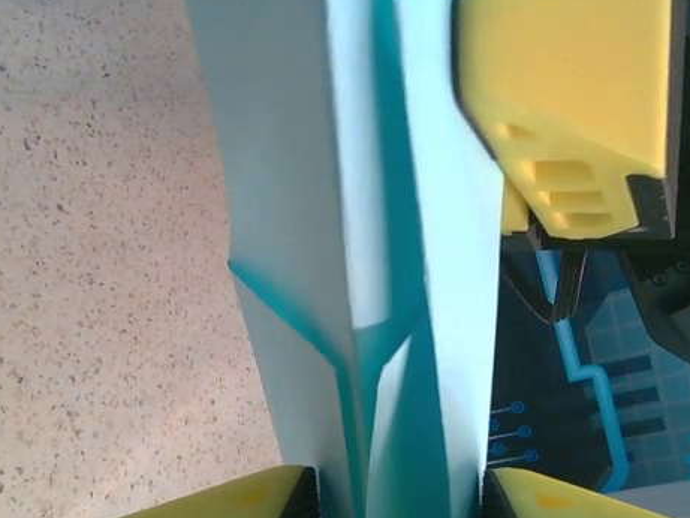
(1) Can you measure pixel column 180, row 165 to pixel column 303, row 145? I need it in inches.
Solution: 13.7 inches.
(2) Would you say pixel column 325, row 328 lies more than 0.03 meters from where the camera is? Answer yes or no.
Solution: Yes.
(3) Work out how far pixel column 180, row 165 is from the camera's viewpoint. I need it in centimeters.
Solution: 40.3 centimeters.
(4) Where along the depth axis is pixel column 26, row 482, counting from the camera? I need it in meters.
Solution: 0.239 meters.
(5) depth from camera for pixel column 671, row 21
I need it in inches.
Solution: 3.3 inches.
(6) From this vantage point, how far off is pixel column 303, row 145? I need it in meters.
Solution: 0.073 meters.
